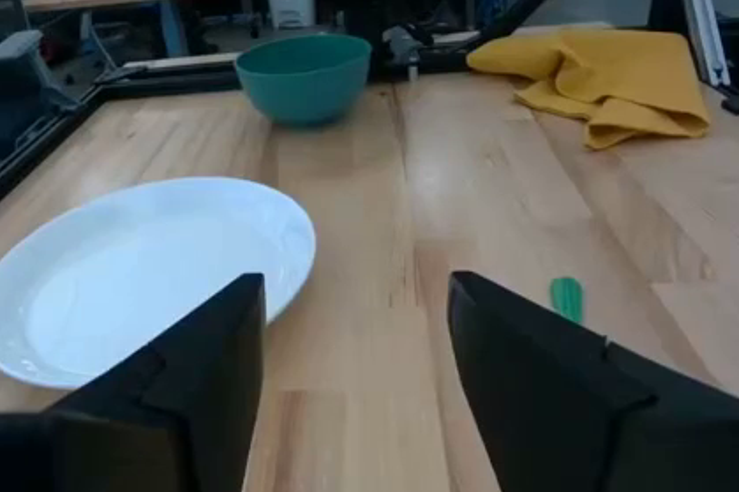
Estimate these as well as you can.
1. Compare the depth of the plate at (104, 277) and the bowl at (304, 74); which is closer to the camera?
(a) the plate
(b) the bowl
(a)
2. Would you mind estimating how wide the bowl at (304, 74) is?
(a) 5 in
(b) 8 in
(a)
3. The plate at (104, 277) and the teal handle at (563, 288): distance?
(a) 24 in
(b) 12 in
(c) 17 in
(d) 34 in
(b)
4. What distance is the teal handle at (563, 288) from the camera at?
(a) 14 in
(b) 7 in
(a)
